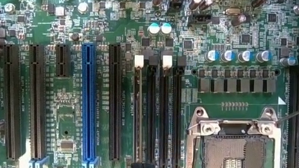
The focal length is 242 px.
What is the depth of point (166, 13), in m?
0.19
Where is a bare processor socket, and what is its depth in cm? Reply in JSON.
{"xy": [233, 161], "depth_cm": 19.3}
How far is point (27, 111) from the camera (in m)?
0.19
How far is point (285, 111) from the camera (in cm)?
19.2
